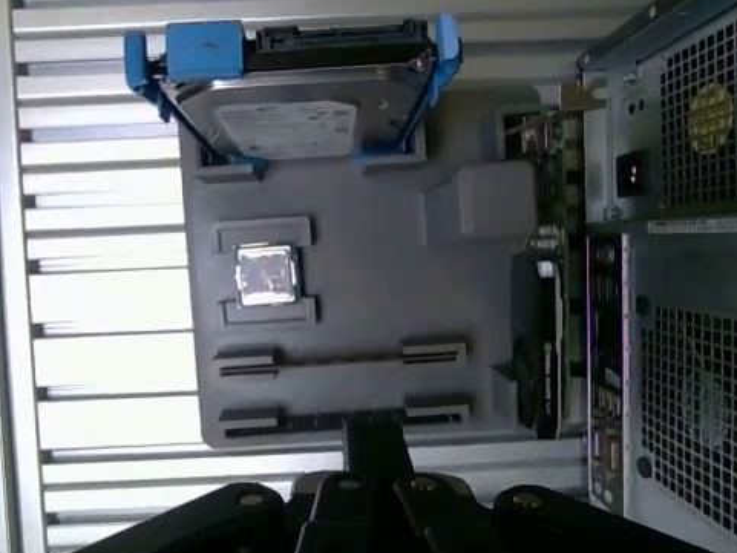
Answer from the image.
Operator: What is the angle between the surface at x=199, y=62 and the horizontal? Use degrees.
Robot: 3
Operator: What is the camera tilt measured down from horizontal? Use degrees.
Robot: 85
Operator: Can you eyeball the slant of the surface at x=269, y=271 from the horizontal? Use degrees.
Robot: 1
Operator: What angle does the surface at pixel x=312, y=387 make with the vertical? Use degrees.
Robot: 90
